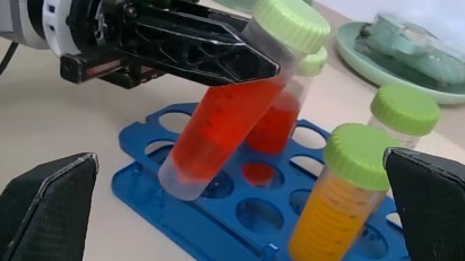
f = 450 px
(1) Tell me the width of the green cap at [404, 109] in the real world. In cm, please. Round it. Spell it out.
Solution: three centimetres
(2) Give me the range from the camera to the green cap at [404, 109]. In cm, please. Round it. Spell it out.
Solution: twenty-three centimetres
